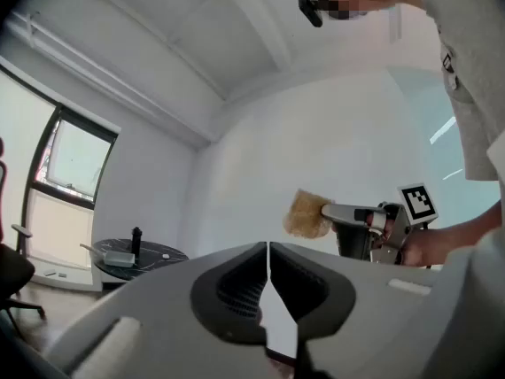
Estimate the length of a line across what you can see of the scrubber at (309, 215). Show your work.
True size ≈ 8.2 cm
Endpoints: (302, 237), (317, 194)
Apparent size = √((317 - 302)² + (237 - 194)²) = 46 px
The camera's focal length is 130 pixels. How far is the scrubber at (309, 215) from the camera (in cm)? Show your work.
Distance from the camera = focal length × true size / apparent size = 130 × 8.2 / 46 = 23.2 cm
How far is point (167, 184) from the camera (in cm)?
144.2
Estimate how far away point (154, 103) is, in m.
1.02
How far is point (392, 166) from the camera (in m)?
0.68
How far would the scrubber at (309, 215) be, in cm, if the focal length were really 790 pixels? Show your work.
Distance from the camera = focal length × true size / apparent size = 790 × 8.2 / 46 = 140.8 cm
